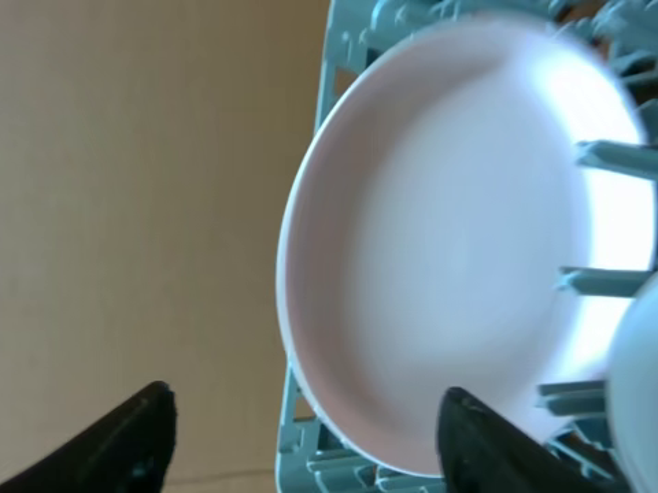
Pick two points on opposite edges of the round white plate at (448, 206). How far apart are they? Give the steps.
Actual size ≈ 21.3 cm
Edge pixels: (366, 455), (556, 37)
Apparent size = sqrt((556 - 366)^2 + (455 - 37)^2) = 459 px
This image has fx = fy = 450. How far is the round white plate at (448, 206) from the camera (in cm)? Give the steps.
Distance = focal length * actual size / apparent size = 450 * 21.3 / 459 = 20.9 cm
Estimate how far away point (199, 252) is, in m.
0.485
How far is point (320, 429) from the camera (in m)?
0.447
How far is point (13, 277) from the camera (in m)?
0.423
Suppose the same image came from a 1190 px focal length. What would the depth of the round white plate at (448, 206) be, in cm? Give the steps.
Distance = focal length * actual size / apparent size = 1190 * 21.3 / 459 = 55.2 cm
